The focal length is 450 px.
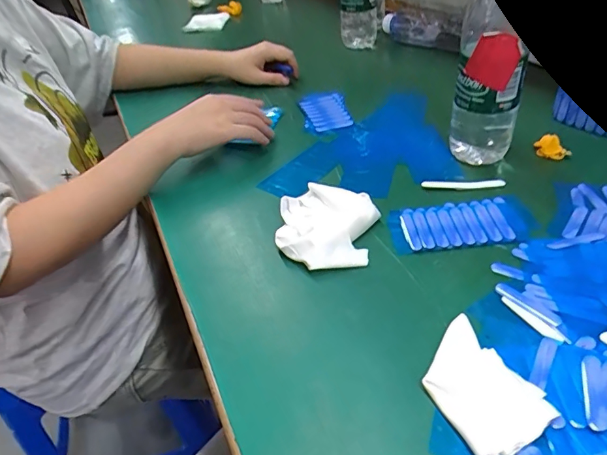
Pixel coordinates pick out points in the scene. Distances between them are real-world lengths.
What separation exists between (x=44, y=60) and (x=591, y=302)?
68.1 cm

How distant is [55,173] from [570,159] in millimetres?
579

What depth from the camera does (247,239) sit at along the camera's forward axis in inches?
17.21

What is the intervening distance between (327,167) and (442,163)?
5.21 inches

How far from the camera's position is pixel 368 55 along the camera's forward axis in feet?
2.92

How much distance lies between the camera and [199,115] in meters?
0.53

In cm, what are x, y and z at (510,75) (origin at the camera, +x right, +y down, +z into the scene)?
(19.8, -14.6, 43.4)

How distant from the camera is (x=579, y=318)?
1.076 ft

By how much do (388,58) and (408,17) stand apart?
0.266 feet

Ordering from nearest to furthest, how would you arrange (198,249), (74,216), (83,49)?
(198,249), (74,216), (83,49)

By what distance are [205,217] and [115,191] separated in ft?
0.36

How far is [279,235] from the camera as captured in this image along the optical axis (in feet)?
1.40

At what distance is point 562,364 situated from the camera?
29.7 cm

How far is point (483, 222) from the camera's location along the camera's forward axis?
16.53 inches

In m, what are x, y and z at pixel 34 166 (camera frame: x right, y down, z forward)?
(-0.290, -0.066, 0.487)

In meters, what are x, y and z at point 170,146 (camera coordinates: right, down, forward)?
(-0.149, -0.091, 0.506)

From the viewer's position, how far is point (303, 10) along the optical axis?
1286 mm

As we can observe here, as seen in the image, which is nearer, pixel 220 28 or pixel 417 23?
pixel 417 23

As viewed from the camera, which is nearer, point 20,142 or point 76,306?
point 20,142

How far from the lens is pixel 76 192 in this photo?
473 mm

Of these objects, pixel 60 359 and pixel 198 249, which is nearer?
pixel 198 249

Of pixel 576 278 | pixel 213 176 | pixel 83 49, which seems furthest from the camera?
pixel 83 49

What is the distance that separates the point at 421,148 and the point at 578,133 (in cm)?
18.4
